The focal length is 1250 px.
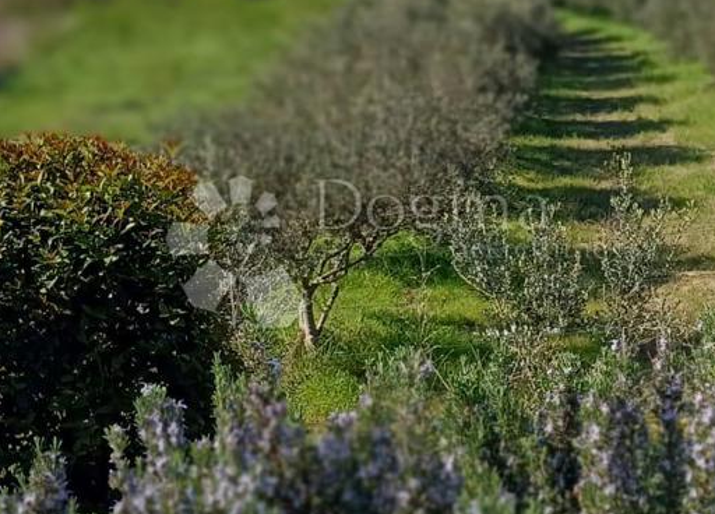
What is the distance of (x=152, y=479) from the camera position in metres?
3.31

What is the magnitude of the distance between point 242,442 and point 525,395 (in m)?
2.07

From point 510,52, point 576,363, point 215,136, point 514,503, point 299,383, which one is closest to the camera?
point 514,503

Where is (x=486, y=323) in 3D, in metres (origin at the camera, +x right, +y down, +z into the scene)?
(0.87, 0.45, 8.44)

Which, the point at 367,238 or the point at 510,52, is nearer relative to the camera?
the point at 367,238

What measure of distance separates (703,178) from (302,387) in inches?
262

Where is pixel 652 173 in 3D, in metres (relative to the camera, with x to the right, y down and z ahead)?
(3.14, -0.88, 13.21)

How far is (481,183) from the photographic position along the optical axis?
1033 cm

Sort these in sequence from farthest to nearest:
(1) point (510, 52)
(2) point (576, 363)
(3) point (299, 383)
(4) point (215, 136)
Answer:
1. (1) point (510, 52)
2. (4) point (215, 136)
3. (3) point (299, 383)
4. (2) point (576, 363)

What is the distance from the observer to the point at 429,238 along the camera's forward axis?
32.1 ft

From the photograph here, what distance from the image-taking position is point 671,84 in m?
21.8

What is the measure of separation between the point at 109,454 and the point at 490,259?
2.61 m

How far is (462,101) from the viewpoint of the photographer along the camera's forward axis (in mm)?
12777

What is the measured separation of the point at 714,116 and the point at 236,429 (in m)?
15.8

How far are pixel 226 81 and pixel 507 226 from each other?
8.53ft

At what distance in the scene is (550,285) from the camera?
22.5 feet

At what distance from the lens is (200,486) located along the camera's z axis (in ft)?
10.3

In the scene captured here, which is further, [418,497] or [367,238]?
[367,238]

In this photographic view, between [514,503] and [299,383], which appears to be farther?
[299,383]

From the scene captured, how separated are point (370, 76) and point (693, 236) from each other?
20.2ft

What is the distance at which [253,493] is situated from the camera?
3021mm

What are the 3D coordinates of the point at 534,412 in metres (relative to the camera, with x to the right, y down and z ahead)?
(0.56, 0.49, 3.93)

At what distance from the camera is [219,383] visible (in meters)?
3.62
